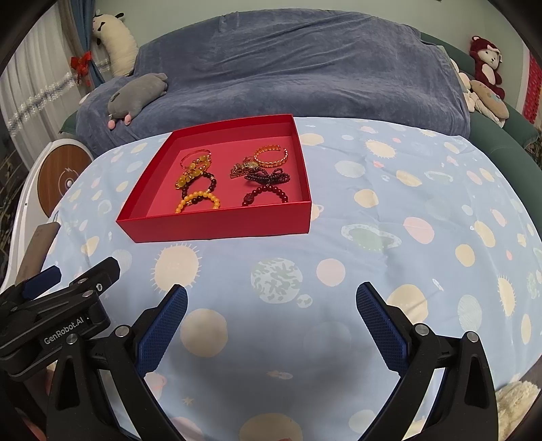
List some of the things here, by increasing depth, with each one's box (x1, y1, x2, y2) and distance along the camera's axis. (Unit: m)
- red bangle: [242, 185, 288, 206]; 0.272 m
- yellow bead bracelet: [175, 190, 220, 214]; 0.282 m
- red box: [117, 115, 312, 243]; 0.283 m
- red bangle: [180, 149, 211, 170]; 0.350 m
- gray plush toy: [107, 73, 168, 130]; 0.785 m

